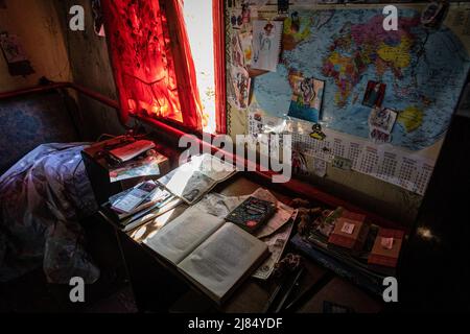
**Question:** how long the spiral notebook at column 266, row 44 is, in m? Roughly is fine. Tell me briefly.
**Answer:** 0.2 m.

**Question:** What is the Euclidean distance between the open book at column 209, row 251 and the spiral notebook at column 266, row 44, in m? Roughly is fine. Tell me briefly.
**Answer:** Roughly 0.8 m.

